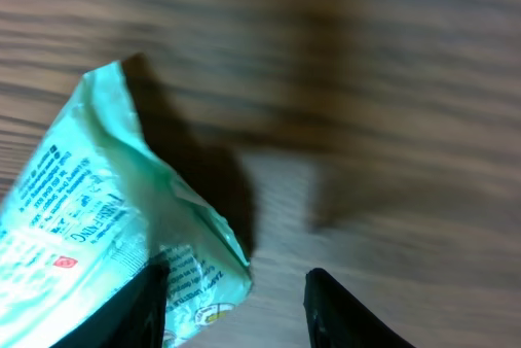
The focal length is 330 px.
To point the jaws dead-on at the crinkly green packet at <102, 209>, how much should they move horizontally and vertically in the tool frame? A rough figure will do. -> 4 cm left, then 2 cm up
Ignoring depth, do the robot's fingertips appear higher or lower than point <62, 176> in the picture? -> lower
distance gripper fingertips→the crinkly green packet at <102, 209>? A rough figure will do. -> 4 cm
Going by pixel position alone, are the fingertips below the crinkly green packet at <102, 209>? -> yes
